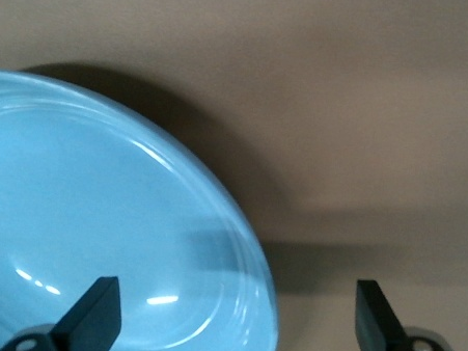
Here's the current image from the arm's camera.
Relative to the gripper, where exactly is the blue plate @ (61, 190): left/right, above/below, ahead/behind? Answer in cm. Write numbers in words.
Answer: left eight centimetres; up four centimetres; forward two centimetres
